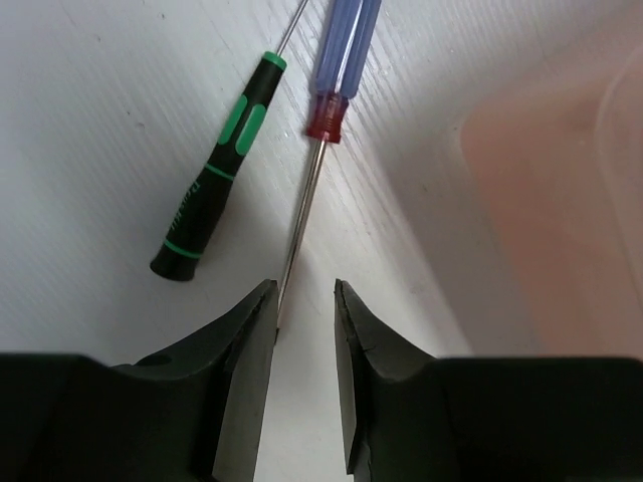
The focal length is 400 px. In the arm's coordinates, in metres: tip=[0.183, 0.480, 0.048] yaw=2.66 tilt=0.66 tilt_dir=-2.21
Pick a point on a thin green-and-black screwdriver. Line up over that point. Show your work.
Thin green-and-black screwdriver: at (215, 180)
Where the gripper would land: (299, 265)
Gap right in the image ≈ -0.035 m
Gap up in the image ≈ 0.041 m
Image right, in the arm's axes = (cos(yaw), sin(yaw)) = (cos(2.66), sin(2.66)) = (-0.886, 0.463)
Image up, in the arm's axes = (-sin(yaw), cos(yaw)) = (-0.463, -0.886)
Move = gap right × image right + gap up × image up = -0.035 × (-0.886, 0.463) + 0.041 × (-0.463, -0.886) = (0.012, -0.053) m
Target = tip + move = (0.183, 0.480) + (0.012, -0.053) = (0.195, 0.427) m
Distance to move = √(0.012² + (-0.053)²) = 0.054 m
Lined up already (within 0.02 m)? 0.054 ≥ 0.02, so no
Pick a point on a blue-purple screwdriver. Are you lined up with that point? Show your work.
Blue-purple screwdriver: at (347, 45)
Where the gripper would land: (299, 265)
Gap right in the image ≈ 0.018 m
Gap up in the image ≈ 0.092 m
Image right, in the arm's axes = (cos(yaw), sin(yaw)) = (cos(2.66), sin(2.66)) = (-0.886, 0.463)
Image up, in the arm's axes = (-sin(yaw), cos(yaw)) = (-0.463, -0.886)
Move = gap right × image right + gap up × image up = 0.018 × (-0.886, 0.463) + 0.092 × (-0.463, -0.886) = (-0.059, -0.073) m
Target = tip + move = (0.183, 0.480) + (-0.059, -0.073) = (0.124, 0.407) m
Distance to move = √((-0.059)² + (-0.073)²) = 0.094 m
Lined up (within 0.02 m)? 0.094 ≥ 0.02, so no
